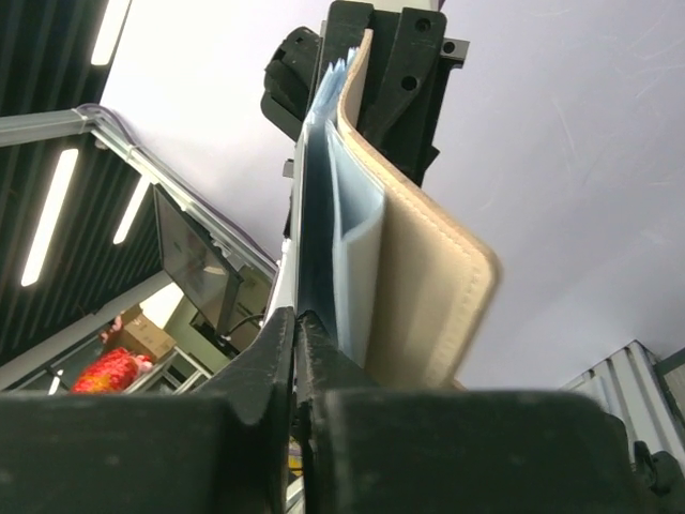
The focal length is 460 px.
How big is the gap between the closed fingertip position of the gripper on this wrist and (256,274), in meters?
0.681

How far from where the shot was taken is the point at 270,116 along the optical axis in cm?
36.3

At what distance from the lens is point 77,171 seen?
9.440 feet

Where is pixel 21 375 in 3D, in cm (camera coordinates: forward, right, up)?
(357.0, -264.6, -97.8)

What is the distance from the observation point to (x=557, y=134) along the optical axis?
0.616 metres

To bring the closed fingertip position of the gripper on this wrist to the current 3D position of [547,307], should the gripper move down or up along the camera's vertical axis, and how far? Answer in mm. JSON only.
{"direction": "down", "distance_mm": 55}

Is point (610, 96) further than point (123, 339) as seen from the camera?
No

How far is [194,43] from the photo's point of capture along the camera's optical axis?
709 millimetres

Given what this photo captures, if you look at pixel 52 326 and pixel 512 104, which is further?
pixel 52 326

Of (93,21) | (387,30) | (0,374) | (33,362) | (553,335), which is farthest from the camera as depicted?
(33,362)

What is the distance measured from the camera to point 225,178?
0.789 m

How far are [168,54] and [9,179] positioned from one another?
2.277 m

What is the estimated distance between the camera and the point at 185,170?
81.0 centimetres

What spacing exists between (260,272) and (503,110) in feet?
1.494

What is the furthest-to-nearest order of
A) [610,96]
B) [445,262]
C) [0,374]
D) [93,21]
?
[0,374]
[93,21]
[610,96]
[445,262]

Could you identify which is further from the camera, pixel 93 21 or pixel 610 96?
pixel 93 21

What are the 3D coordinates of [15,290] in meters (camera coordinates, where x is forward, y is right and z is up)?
(3.083, -2.326, -0.239)

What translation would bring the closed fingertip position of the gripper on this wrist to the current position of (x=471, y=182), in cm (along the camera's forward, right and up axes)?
(52.3, 19.6, 12.5)

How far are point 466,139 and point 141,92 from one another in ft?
1.789

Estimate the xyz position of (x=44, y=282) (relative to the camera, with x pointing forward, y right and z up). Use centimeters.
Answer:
(334.1, -228.1, -19.2)

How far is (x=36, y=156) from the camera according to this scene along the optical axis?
2.482m

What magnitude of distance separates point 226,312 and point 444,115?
0.455 metres

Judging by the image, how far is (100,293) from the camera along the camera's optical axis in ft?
13.908

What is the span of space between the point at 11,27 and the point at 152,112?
1660 millimetres

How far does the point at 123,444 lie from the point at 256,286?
2.598 feet

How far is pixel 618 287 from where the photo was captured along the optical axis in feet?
2.182

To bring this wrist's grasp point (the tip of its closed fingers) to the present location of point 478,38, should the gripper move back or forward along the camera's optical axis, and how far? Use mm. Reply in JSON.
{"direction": "forward", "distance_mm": 452}
